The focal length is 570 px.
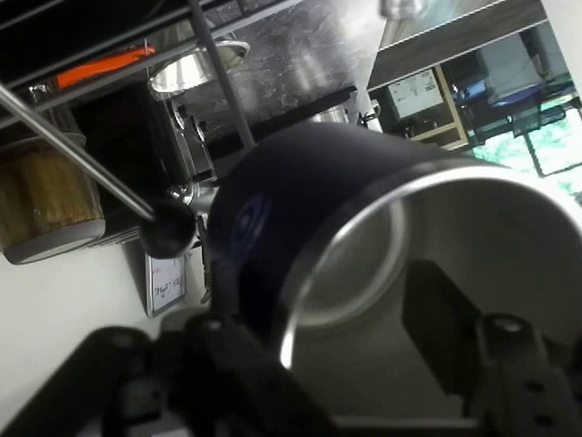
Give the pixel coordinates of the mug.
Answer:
[317, 169]

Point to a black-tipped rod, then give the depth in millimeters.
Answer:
(169, 228), 208 millimeters

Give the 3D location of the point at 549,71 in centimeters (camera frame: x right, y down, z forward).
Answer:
(194.3, -111.1, 461.4)

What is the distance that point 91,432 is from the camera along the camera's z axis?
0.289 ft

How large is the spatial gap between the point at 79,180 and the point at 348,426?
0.472 metres

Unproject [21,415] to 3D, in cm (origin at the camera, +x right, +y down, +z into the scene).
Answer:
(-4.5, 3.3, 9.1)

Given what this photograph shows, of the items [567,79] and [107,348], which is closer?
[107,348]

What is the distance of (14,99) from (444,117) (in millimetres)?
4893

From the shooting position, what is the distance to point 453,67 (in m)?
4.759

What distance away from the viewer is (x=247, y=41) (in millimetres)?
773

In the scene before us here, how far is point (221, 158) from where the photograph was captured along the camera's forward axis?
4.516ft

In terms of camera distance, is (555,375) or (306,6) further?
(306,6)

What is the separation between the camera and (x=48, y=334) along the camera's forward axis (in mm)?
755

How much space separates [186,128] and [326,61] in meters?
0.307

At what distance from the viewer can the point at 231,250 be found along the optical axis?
6.68 inches

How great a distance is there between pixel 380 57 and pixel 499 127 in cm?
108.0

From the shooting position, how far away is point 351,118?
1.491 metres

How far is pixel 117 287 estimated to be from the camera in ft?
3.376

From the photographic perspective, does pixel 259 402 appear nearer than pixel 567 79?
Yes
